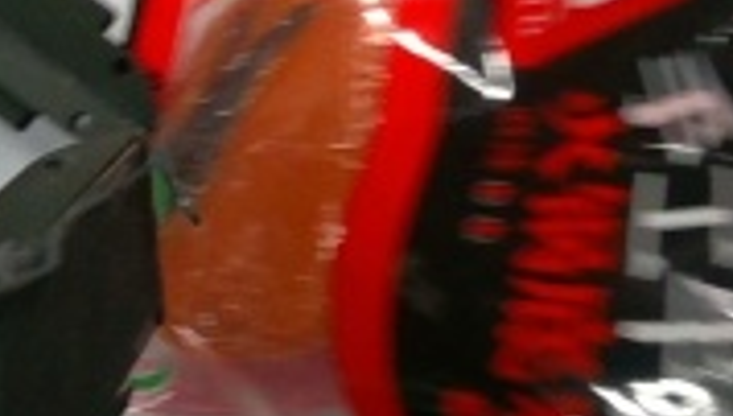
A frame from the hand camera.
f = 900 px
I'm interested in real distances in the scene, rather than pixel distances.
Prompt: What's the length of the vector from pixel (290, 331) to pixel (117, 278)?
Response: Around 1.4 in, point to point.

Prompt: When you look at this photo, can you tell me which of the two, pixel (39, 142) or pixel (199, 203), is positioned farther away from the camera that took it?
Response: Pixel (39, 142) is farther.

Prompt: How far away does pixel (216, 100) sit from the point where this was shot?
Response: Close to 5.1 in.

Prompt: Pixel (306, 26) is how far from the camera?
Response: Pixel (306, 26) sits about 4.8 in away.

